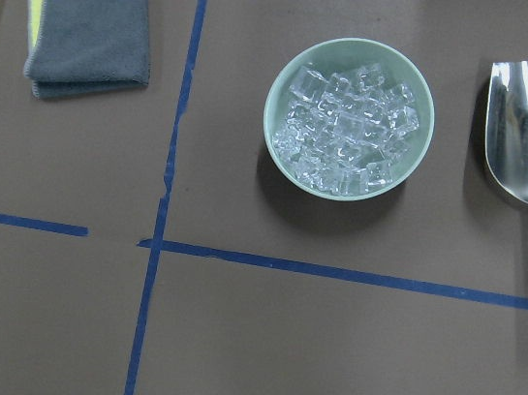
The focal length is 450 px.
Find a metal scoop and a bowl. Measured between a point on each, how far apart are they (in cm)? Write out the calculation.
Metal scoop: pixel (518, 136), depth ≈ 37.4 cm
Bowl: pixel (269, 121), depth ≈ 37.8 cm
Difference across the image ≈ 20.9 cm
Depth difference = 37.8 - 37.4 = 0.4 cm
Straight-line distance = √(difference across the image² + depth difference²) = √(20.9² + 0.4²) = 20.9 cm
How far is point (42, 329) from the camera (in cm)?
44.3
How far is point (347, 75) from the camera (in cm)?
38.8
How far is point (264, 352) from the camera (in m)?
0.411
